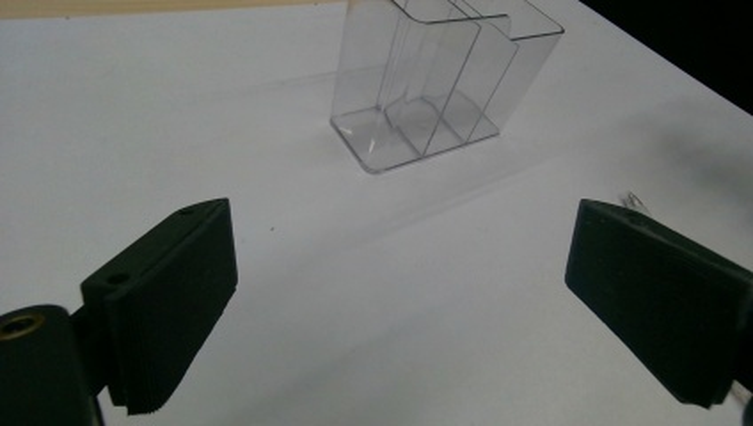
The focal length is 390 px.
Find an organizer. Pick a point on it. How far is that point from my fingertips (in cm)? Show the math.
Where the fingertips would meet: at (411, 220), depth ≈ 11.2 cm
Organizer: at (443, 57), depth ≈ 19.4 cm
Forward = object depth - fingertip depth = 19.4 - 11.2 = 8.2 cm
Right of the fingertips ≈ 2.4 cm
Down from the fingertips ≈ -8.1 cm
Straight-line distance = √(forward² + right² + down²) = √(8.2² + 2.4² + (-8.1)²) = 11.8 cm
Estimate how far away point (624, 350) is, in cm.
21.3
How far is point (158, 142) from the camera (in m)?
0.228
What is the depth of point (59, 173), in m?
0.202
